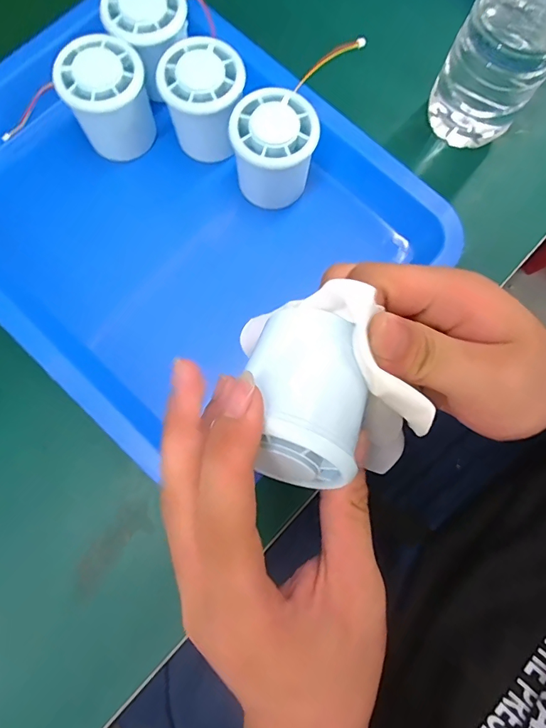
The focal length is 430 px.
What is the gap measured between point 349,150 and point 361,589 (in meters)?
0.276

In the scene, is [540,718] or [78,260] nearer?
[540,718]

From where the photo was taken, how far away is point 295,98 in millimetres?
273

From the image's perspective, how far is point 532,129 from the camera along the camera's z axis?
0.344 meters

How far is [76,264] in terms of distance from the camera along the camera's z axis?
319mm

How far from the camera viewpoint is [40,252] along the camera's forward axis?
310mm

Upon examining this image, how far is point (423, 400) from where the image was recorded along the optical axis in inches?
6.76

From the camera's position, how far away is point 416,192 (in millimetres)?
294

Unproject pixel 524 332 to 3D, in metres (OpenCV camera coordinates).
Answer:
(0.105, -0.013, 0.177)

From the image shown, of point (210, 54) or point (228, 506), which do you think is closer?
point (228, 506)

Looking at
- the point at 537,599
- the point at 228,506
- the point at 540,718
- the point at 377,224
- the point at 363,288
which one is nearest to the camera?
the point at 228,506

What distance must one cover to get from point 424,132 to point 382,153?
7.5cm

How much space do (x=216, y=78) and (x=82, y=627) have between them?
0.361m

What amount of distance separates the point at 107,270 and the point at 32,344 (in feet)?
0.296

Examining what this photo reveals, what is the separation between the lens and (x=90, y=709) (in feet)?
0.877

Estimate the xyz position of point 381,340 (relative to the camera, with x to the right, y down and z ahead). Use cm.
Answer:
(4.2, -0.9, 16.4)

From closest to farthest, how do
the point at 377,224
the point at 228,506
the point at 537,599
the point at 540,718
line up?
1. the point at 228,506
2. the point at 540,718
3. the point at 537,599
4. the point at 377,224

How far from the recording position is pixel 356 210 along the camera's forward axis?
323mm

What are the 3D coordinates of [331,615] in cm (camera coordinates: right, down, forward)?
(2.2, 9.7, 16.5)

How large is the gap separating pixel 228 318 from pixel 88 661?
0.255 metres

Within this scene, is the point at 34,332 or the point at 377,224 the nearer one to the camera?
the point at 34,332

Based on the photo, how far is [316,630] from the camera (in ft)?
0.519

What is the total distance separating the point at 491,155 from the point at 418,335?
0.257 meters
